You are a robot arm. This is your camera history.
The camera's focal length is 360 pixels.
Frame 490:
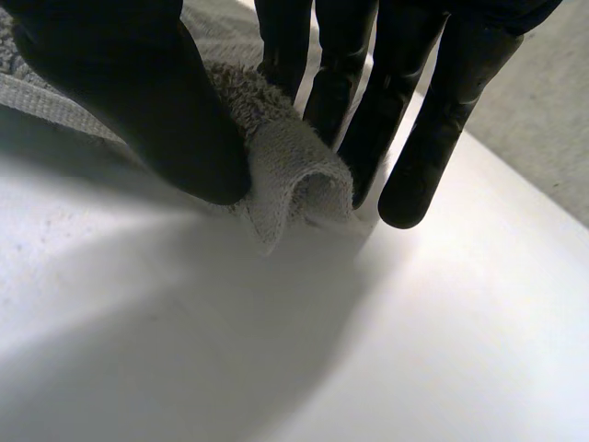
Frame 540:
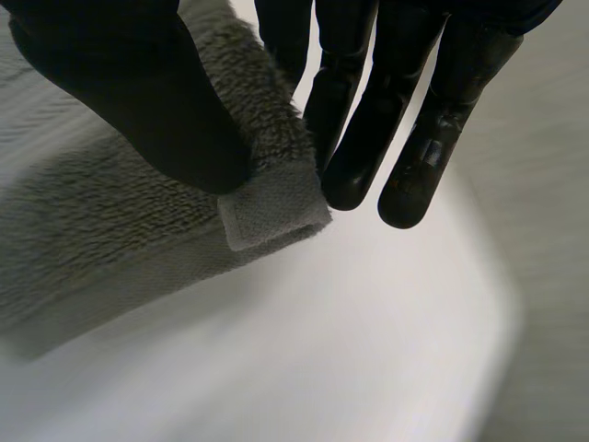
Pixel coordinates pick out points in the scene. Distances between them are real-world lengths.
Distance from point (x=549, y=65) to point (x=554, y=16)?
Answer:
6.0 centimeters
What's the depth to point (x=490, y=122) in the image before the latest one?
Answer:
52.7 centimeters
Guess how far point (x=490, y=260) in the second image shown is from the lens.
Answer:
61.7 centimeters
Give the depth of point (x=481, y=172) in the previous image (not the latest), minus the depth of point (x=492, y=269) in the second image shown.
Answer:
-18.2 centimeters
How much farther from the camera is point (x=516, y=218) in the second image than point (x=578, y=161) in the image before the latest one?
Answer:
9.6 centimeters
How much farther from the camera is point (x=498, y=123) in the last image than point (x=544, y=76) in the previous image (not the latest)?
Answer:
7.2 centimeters
